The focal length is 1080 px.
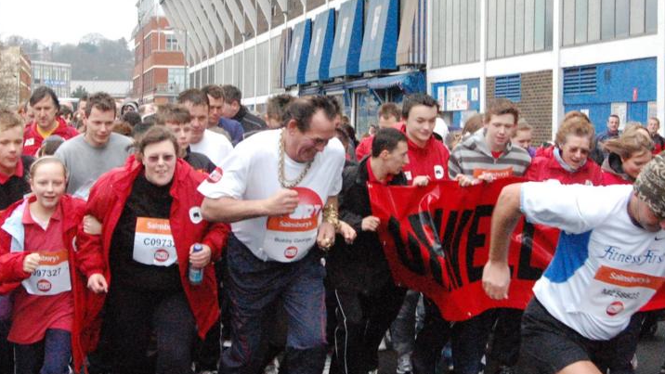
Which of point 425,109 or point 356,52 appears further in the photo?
point 356,52

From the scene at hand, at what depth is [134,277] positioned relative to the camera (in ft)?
19.8

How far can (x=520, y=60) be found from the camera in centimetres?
2998

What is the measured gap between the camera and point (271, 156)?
19.5 ft

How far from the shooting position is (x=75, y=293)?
6.21 meters

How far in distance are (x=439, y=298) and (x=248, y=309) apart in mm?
1960

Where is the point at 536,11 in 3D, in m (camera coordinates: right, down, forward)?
(5.37, -4.62, 28.70)

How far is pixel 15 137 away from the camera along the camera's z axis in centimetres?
711

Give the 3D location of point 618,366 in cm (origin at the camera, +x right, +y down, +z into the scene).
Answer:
(209, 132, 793)

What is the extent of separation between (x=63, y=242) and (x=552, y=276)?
287 cm

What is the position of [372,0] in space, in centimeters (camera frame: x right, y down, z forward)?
(150, -693, 4028)

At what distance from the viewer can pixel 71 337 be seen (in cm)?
621

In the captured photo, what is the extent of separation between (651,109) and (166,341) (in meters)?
19.7

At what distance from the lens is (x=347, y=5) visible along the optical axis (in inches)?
1726

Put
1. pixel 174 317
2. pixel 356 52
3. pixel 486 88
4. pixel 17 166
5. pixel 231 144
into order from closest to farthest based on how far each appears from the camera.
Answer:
1. pixel 174 317
2. pixel 17 166
3. pixel 231 144
4. pixel 486 88
5. pixel 356 52

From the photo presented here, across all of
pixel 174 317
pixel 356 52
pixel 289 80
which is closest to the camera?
pixel 174 317

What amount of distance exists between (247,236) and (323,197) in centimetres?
49

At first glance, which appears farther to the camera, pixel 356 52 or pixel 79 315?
pixel 356 52

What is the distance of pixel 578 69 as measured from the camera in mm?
27178

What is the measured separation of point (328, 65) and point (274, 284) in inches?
1583

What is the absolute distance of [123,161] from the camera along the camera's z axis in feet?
26.3

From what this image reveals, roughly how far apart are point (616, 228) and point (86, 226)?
2910mm

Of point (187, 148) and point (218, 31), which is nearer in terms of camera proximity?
point (187, 148)
